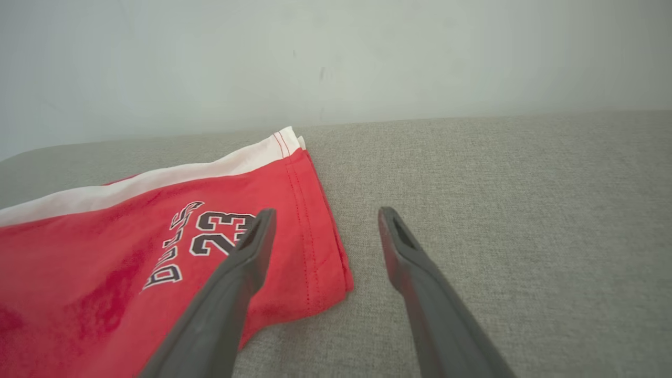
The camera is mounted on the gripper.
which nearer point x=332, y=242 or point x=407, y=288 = Point x=407, y=288
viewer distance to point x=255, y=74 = 38 cm
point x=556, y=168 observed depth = 16 cm
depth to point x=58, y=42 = 38 cm
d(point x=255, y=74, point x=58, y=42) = 34 cm
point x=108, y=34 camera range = 36 cm
